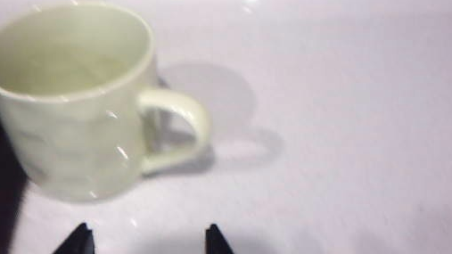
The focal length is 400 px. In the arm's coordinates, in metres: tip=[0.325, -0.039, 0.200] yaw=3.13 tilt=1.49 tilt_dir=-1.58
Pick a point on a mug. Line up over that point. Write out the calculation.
Mug: pixel (72, 101)
Going straight down, the gripper lands: below the picture
Error right in the picture ≈ -0.045 m
Error up in the picture ≈ 0.083 m
Picture right, in the arm's axes = (cos(yaw), sin(yaw)) = (cos(3.13), sin(3.13)) = (-1.000, 0.012)
Picture up, in the arm's axes = (-sin(yaw), cos(yaw)) = (-0.012, -1.000)
Move = error right × picture right + error up × picture up = -0.045 × (-1.000, 0.012) + 0.083 × (-0.012, -1.000) = (0.044, -0.084) m
New position = tip + move = (0.325, -0.039) + (0.044, -0.084) = (0.369, -0.123) m
Distance to move = √(0.044² + (-0.084)²) = 0.095 m
Already lined up (within 0.02 m)? 0.095 ≥ 0.02, so no
